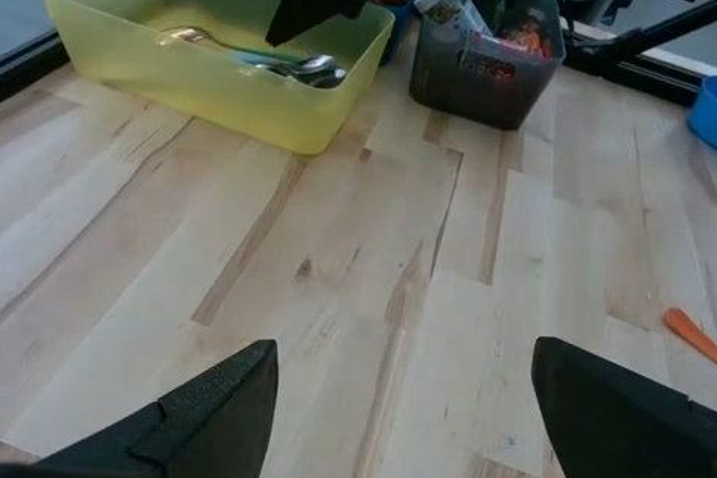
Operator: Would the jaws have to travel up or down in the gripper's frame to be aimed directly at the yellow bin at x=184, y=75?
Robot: It's up.
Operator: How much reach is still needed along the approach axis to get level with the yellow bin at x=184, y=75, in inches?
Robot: Estimated 12.6 in.
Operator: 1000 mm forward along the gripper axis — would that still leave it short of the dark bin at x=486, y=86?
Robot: No.
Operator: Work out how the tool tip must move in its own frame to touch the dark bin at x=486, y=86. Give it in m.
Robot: You'd move 0.106 m right, 0.063 m up and 0.410 m forward.
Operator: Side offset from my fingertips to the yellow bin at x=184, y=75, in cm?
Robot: Roughly 15.3 cm left.
